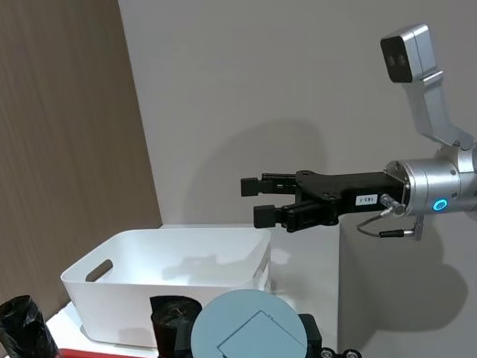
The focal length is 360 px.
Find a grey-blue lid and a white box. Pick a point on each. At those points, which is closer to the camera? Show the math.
Grey-blue lid: pixel (249, 339), depth ~ 15.7 cm
White box: pixel (200, 265), depth ~ 67.7 cm
Comparison: 15.7 < 67.7
Closer: grey-blue lid
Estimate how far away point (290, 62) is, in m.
0.814
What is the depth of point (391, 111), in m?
0.802
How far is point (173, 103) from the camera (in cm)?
91.6
